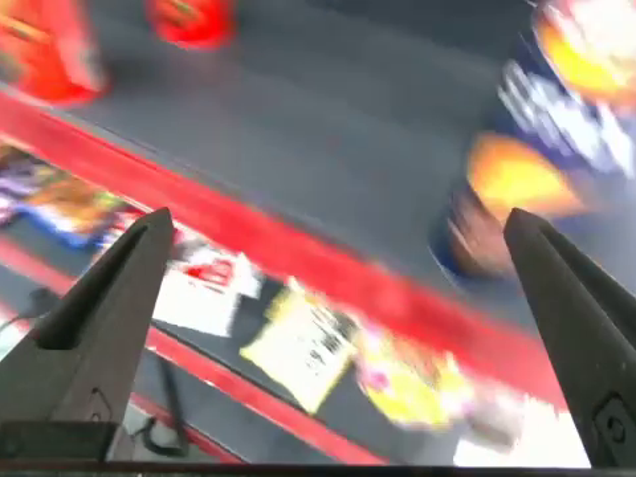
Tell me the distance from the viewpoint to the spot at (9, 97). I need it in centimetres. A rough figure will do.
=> The camera is 35 centimetres from the spot at (9, 97).
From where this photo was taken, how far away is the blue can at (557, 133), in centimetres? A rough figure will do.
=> Maybe 18 centimetres.
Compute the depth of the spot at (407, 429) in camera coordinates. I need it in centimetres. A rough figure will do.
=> About 61 centimetres from the camera.
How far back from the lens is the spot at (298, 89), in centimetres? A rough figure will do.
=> About 38 centimetres.
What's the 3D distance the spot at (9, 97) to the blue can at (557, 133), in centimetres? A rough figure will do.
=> Just about 40 centimetres.
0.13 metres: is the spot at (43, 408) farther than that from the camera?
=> no
